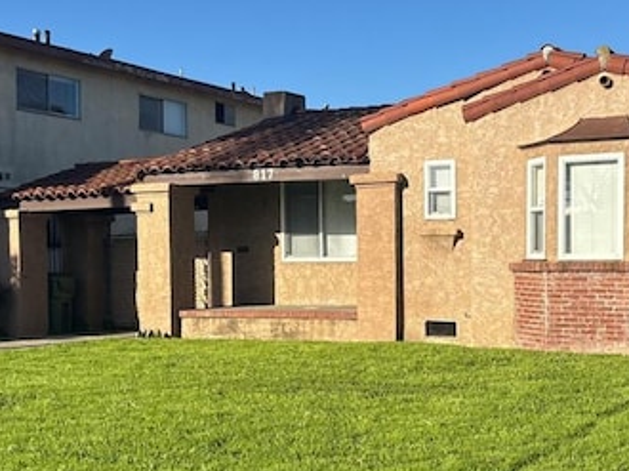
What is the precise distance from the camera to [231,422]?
870 cm

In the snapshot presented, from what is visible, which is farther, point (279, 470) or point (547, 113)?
point (547, 113)

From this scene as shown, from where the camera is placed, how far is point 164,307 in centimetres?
1790

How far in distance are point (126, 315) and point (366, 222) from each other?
26.1 feet

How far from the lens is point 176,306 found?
1793 centimetres

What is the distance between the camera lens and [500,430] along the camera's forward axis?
7.88 m

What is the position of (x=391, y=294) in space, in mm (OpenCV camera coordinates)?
(1291, 987, 15659)

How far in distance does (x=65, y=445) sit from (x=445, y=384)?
444 cm

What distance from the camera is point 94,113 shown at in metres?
26.2

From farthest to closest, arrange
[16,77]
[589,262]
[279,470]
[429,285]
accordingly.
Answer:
[16,77] → [429,285] → [589,262] → [279,470]

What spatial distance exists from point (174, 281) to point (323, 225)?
9.83 ft

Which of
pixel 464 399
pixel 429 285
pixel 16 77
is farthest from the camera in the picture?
pixel 16 77

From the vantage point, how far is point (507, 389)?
9.99 metres

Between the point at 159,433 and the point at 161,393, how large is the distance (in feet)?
7.71

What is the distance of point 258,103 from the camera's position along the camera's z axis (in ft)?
105

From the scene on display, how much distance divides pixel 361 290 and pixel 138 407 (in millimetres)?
6689

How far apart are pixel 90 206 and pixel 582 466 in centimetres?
1436

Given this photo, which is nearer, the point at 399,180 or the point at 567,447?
the point at 567,447

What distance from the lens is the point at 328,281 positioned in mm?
18366

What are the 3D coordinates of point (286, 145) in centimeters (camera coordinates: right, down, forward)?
(-50, -170, 1824)

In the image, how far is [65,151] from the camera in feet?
83.6

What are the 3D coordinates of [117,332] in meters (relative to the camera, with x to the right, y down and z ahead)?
(-4.10, 2.06, 20.24)
